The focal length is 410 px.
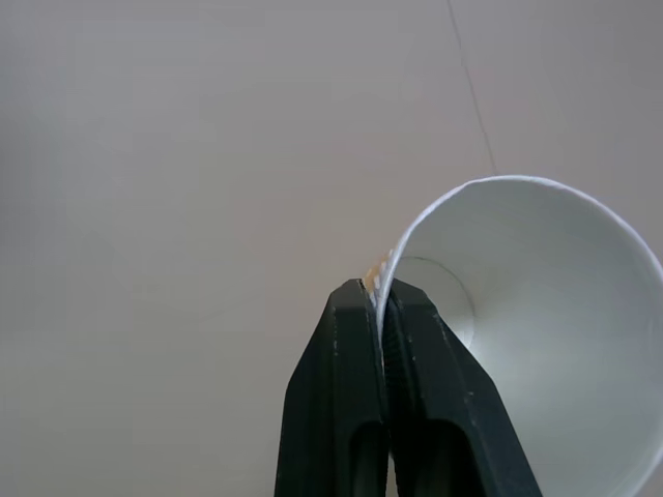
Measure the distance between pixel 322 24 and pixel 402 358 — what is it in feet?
0.642

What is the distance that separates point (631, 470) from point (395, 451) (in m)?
0.066

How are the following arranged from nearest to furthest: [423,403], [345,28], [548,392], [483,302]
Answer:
[423,403], [548,392], [483,302], [345,28]

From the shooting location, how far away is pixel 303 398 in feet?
0.208

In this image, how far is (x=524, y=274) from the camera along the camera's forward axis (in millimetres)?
127

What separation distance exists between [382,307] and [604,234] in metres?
0.065

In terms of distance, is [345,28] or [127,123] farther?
[345,28]

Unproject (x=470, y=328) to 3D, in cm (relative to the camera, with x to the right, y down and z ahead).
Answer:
(5.4, 3.0, 15.5)

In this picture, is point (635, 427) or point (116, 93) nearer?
point (635, 427)

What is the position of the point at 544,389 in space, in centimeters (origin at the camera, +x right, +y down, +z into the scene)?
(6.4, 4.2, 12.1)

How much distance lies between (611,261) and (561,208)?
21 mm

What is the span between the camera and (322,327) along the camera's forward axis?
0.073 metres

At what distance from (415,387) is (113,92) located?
0.170 meters

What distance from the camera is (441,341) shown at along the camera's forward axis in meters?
0.068

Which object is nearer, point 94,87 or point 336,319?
point 336,319

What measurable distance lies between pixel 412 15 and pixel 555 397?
0.210 metres

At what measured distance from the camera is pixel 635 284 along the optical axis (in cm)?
10.4

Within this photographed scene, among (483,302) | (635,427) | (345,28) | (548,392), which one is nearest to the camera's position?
(635,427)

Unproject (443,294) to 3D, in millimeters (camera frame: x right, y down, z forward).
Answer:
(43, 17, 153)

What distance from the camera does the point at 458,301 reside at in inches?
6.06

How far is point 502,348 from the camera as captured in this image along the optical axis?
14.1 cm

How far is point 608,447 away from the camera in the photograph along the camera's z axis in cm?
9.9

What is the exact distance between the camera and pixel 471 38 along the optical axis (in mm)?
244
